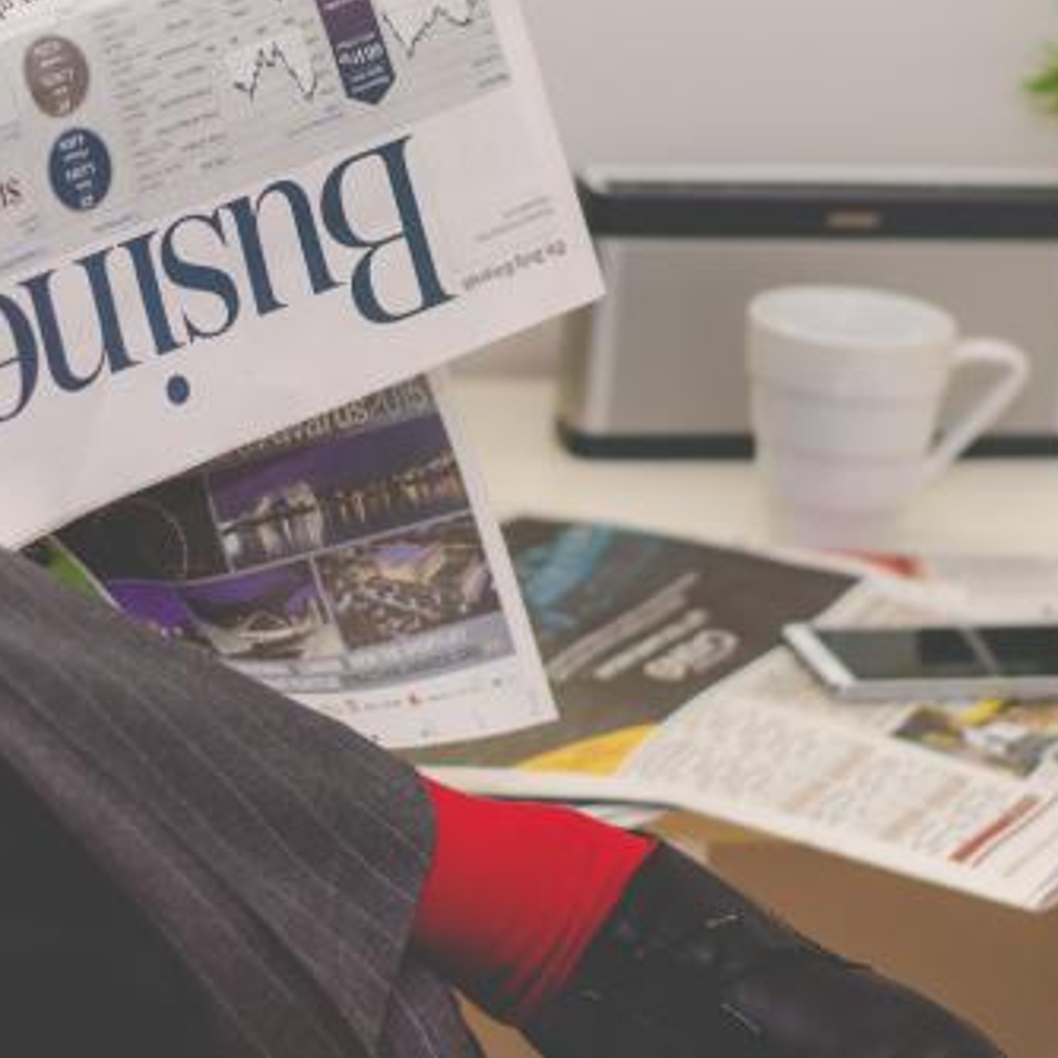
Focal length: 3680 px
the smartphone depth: 1.50 m
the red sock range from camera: 1.29 m
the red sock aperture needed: 0.08 m
